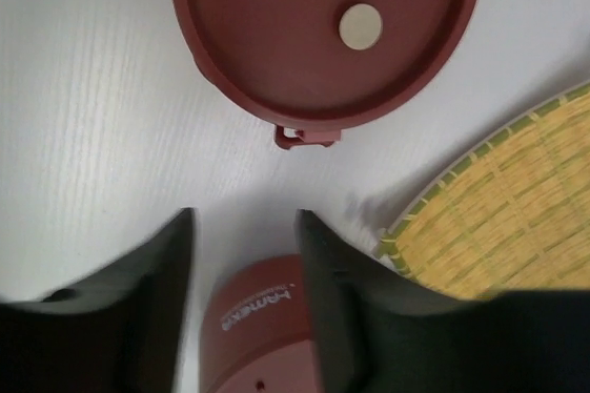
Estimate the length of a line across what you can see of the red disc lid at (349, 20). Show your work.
True size ≈ 14.0 cm
Edge pixels: (179, 20), (468, 20)
Size in the image = 468 − 179 = 289 px
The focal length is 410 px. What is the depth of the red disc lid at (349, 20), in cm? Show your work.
Depth = focal length × true size / size in the image = 410 × 14.0 / 289 = 19.9 cm
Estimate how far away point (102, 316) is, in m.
0.056
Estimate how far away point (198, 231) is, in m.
0.300
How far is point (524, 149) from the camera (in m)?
0.302
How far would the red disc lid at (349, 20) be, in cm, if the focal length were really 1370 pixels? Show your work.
Depth = focal length × true size / size in the image = 1370 × 14.0 / 289 = 66.4 cm
